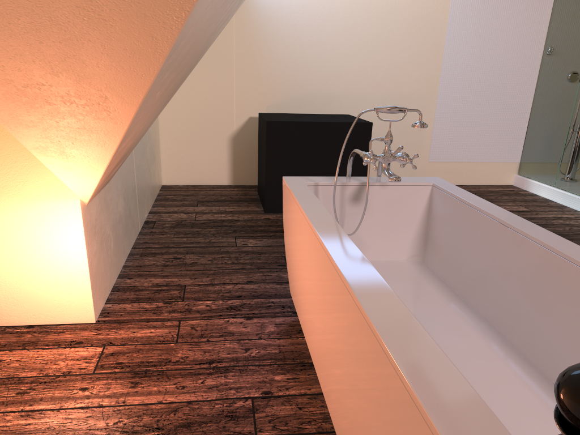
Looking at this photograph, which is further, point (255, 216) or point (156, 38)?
point (255, 216)

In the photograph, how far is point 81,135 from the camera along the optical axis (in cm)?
145

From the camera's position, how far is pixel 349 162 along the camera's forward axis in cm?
248

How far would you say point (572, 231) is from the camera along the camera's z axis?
3.99m

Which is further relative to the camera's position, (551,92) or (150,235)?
(551,92)

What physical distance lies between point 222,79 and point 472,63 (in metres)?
2.56

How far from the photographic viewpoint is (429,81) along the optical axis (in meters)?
5.16

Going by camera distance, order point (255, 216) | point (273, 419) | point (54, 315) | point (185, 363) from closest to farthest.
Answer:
point (273, 419)
point (185, 363)
point (54, 315)
point (255, 216)

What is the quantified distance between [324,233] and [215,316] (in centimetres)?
105

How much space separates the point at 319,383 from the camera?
6.44ft

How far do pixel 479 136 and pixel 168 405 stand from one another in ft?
15.4

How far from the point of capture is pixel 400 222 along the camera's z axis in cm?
243

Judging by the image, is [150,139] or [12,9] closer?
[12,9]

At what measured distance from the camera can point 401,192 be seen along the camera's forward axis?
2.41m

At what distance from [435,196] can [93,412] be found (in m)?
1.72

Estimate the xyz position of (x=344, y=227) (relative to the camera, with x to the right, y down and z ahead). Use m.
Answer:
(0.26, -0.05, 2.39)

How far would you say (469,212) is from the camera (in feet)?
6.75

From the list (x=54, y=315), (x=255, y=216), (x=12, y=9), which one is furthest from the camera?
(x=255, y=216)

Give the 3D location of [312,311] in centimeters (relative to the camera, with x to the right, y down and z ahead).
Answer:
(8, 26, 176)

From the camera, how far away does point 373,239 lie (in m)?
2.42

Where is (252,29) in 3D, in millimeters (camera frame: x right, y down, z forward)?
(-354, -1986, 4783)

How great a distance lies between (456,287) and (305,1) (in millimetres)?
3669

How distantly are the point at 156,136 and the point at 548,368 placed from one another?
13.4 feet
